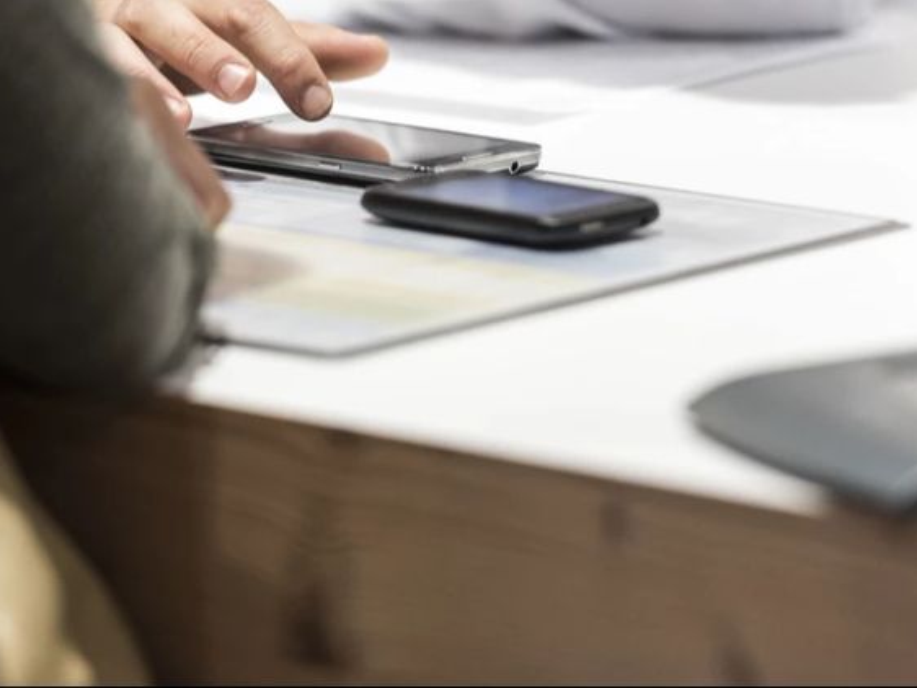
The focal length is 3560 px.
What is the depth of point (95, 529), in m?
1.15
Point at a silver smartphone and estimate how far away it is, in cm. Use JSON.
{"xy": [358, 147], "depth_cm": 139.4}
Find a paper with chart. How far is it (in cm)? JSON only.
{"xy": [459, 281], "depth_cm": 120.0}
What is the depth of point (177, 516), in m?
1.13
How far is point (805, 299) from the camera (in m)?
1.20
